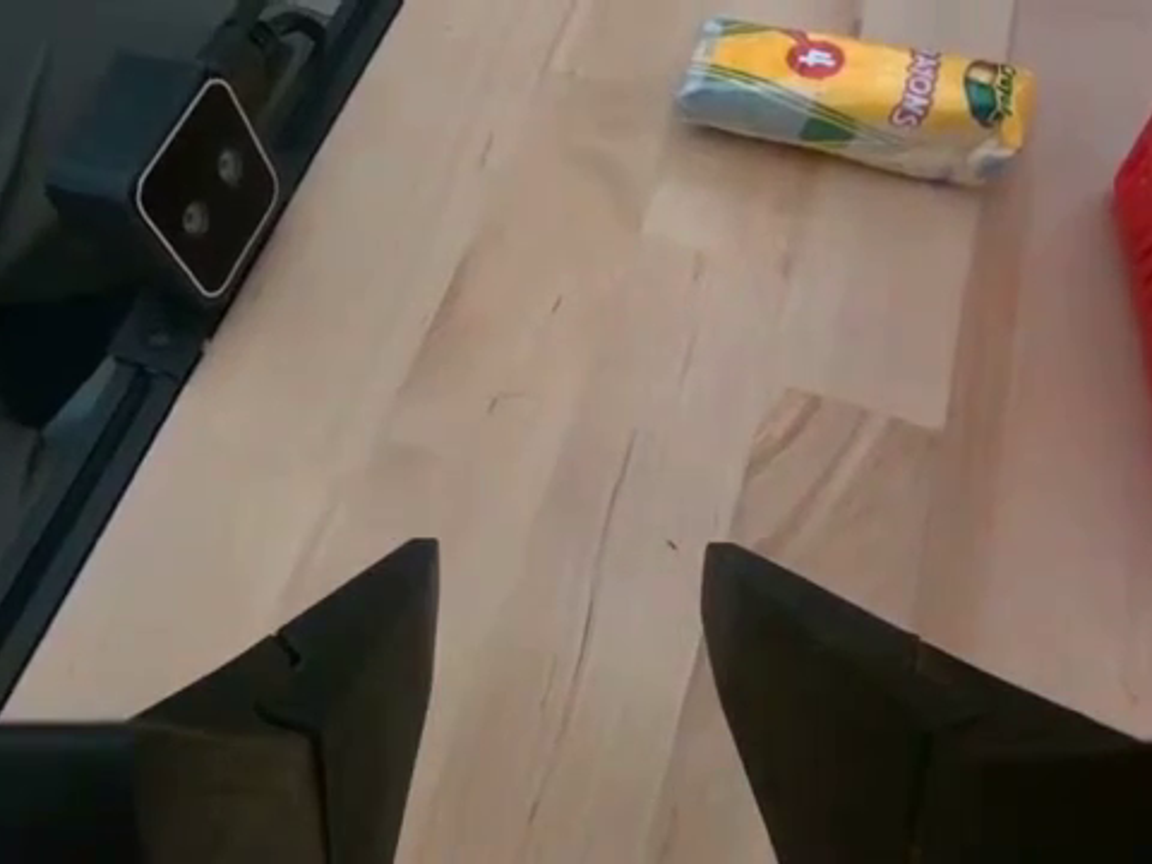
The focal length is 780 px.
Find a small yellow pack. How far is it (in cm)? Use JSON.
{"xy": [915, 111], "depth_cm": 21.2}
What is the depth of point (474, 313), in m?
0.219
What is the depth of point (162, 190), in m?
0.181
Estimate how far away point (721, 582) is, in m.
0.098
